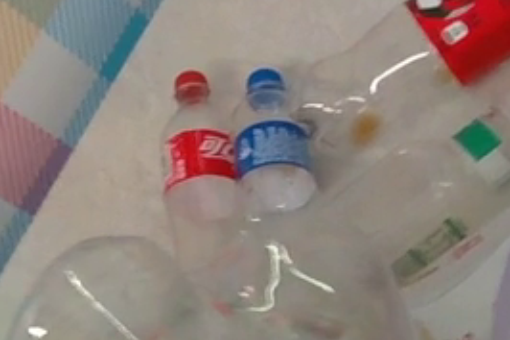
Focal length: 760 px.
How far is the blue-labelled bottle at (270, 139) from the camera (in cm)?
54.6
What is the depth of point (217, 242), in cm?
58.7
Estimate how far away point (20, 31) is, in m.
0.782
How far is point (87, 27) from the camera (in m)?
0.832
